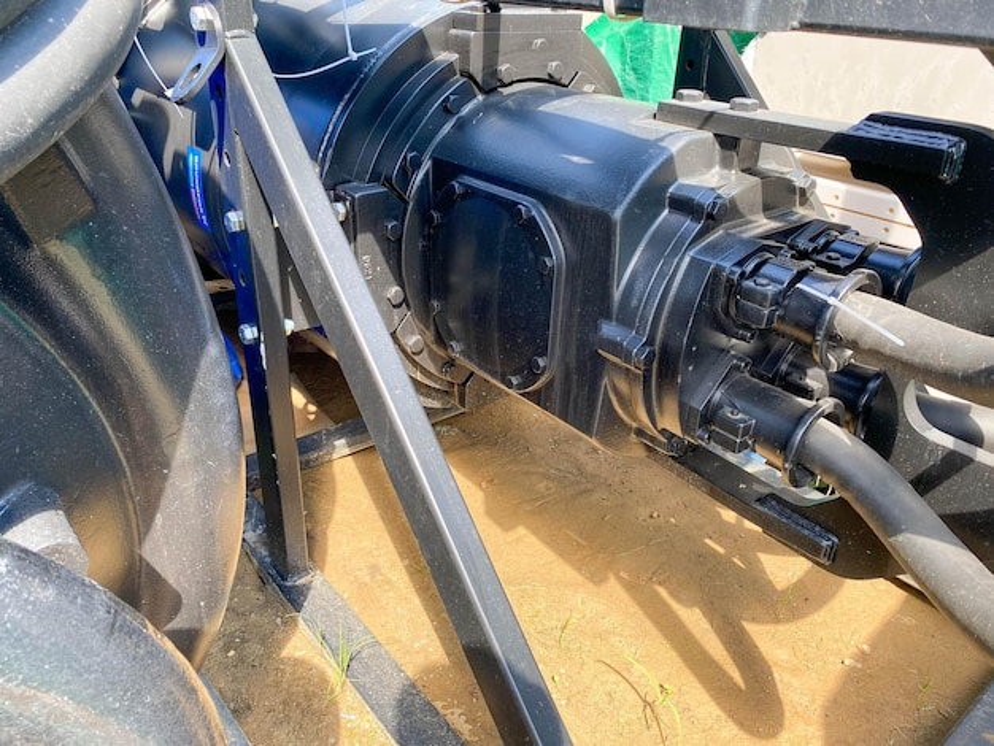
**Question:** So how far away from us is the black painted steel at pixel column 391, row 403 in this picture? Measure in m.
**Answer:** ~1.23 m

**Question:** How far is the hose clamp at pixel column 829, row 315 from where the picture was taken? Measure in m.
**Answer:** ~1.23 m

**Question:** Which object has the greater depth, pixel column 723, row 561 or the small green plant at pixel column 335, row 656?
**Answer:** pixel column 723, row 561

**Question:** Tell me how far into the scene pixel column 801, row 243 sits, measured from the camera. Measure in m.
**Answer:** ~1.34 m

**Question:** Say the depth of pixel column 556, row 378. Measure in m.
**Answer:** ~1.48 m

**Question:** How far from the camera would you say pixel column 712, row 203 is? Measure in m.
**Answer:** ~1.34 m

